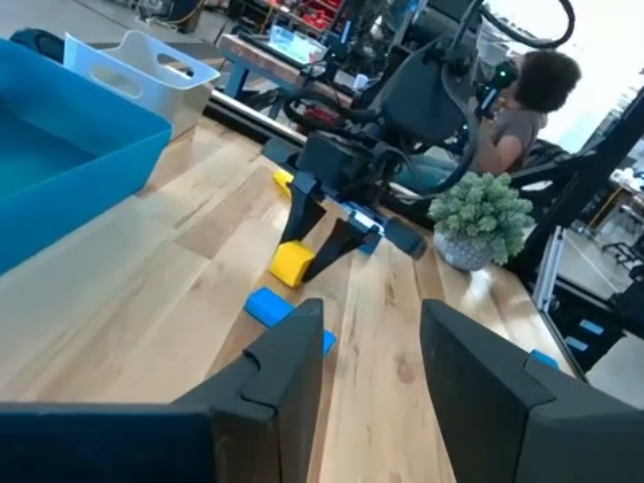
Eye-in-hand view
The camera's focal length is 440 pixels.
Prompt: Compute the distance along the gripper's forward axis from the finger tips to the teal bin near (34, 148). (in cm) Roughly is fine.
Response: 31 centimetres

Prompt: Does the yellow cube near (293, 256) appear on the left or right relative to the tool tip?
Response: left

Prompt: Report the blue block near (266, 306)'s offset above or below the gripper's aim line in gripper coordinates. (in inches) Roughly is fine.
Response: 4 inches down

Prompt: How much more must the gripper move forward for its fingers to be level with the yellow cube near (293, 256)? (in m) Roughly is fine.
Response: 0.28 metres

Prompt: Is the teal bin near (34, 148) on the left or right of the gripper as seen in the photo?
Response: left

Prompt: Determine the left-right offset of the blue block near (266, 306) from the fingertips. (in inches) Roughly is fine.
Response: 3 inches to the left

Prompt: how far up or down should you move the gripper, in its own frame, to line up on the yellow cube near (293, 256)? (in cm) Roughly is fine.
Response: 9 centimetres down

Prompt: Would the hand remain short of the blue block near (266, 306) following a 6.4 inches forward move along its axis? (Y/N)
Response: Y

